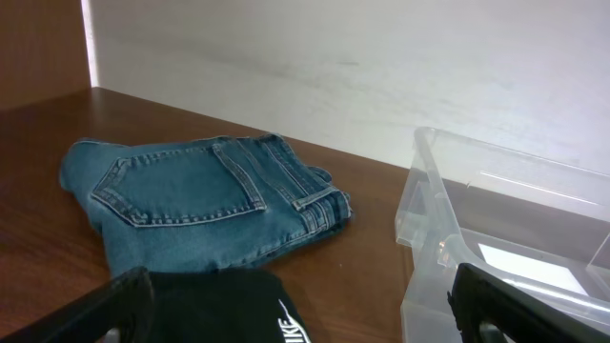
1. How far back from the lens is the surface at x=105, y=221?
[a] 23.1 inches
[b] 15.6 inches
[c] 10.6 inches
c
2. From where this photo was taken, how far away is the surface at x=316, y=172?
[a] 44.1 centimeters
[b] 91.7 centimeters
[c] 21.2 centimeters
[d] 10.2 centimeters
a
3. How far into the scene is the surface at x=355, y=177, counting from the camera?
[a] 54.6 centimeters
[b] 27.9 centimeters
a
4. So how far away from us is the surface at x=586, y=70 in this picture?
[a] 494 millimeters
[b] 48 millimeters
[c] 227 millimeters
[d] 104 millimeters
a
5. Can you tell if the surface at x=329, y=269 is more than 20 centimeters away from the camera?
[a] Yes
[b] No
a
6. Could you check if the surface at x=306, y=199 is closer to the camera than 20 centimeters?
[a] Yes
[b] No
b
